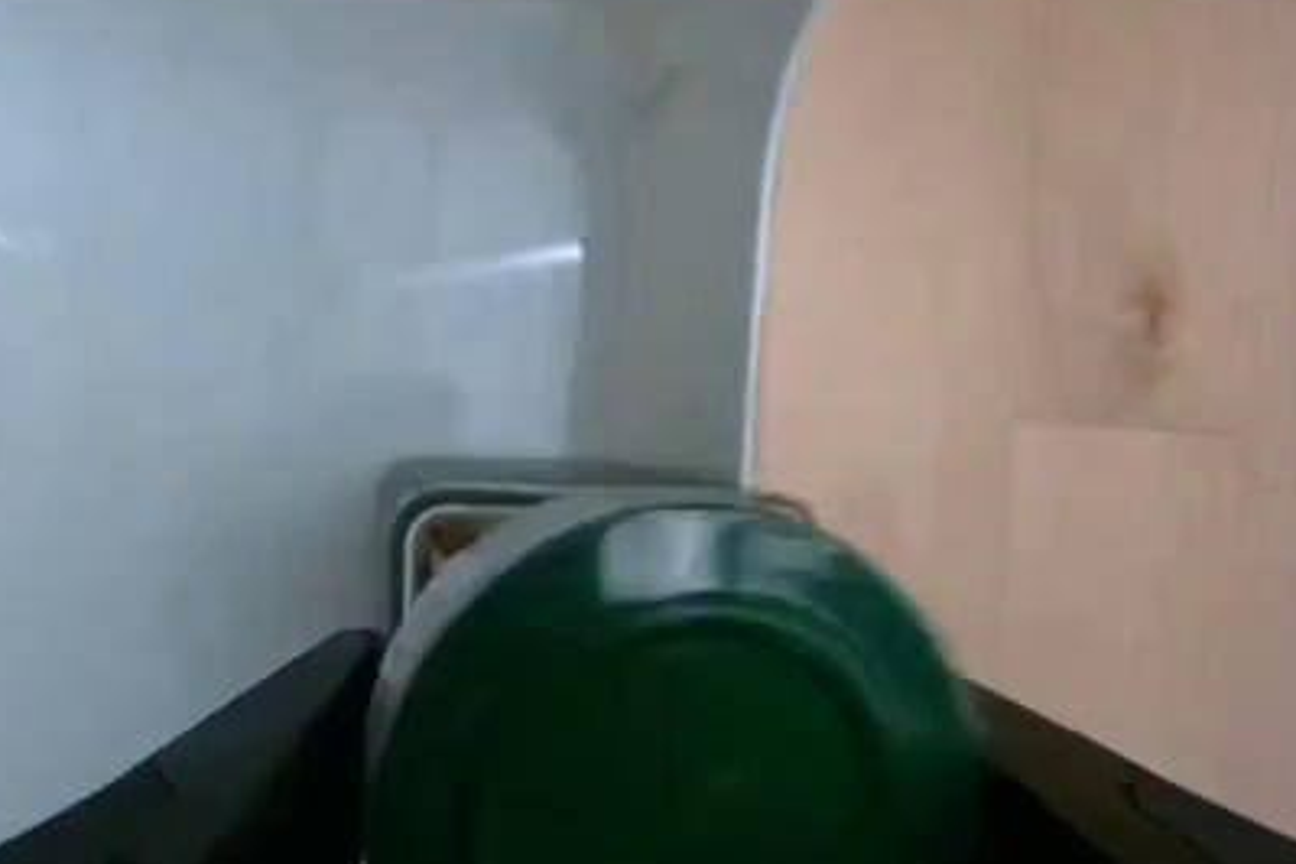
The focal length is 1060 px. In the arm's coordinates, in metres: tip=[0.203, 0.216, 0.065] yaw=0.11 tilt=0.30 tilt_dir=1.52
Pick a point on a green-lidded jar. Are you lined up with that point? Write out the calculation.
Green-lidded jar: pixel (670, 777)
Spot straight below the gripper: (607, 668)
Gap right in the picture ≈ 0.000 m
Gap up in the picture ≈ 0.001 m
Picture right, in the arm's axes = (cos(yaw), sin(yaw)) = (cos(0.11), sin(0.11)) = (0.994, 0.110)
Picture up, in the arm's axes = (-sin(yaw), cos(yaw)) = (-0.110, 0.994)
Move = gap right * picture right + gap up * picture up = 0.000 * (0.994, 0.110) + 0.001 * (-0.110, 0.994) = (0.000, 0.001) m
Target = tip + move = (0.203, 0.216) + (0.000, 0.001) = (0.203, 0.217) m
Length of the move = sqrt(0.000^2 + 0.001^2) = 0.001 m
Lined up (within 0.02 m)? 0.001 < 0.02, so yes
